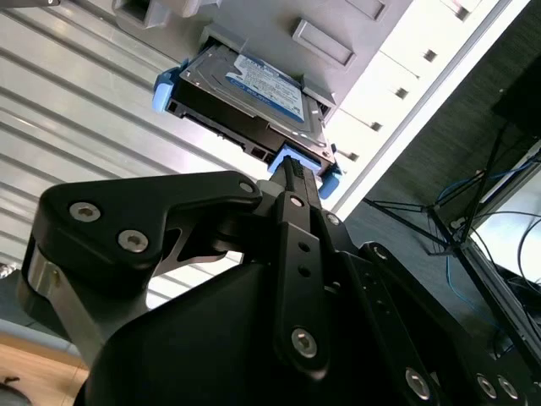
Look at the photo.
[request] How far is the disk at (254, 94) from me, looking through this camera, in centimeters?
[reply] 21.2cm.
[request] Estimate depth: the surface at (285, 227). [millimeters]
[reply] 97mm.
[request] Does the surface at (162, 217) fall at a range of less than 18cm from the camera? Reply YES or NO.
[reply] YES.
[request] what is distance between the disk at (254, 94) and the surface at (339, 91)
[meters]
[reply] 0.138m.
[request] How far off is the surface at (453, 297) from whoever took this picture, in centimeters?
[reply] 164.7cm.
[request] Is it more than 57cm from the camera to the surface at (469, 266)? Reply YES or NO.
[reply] YES.
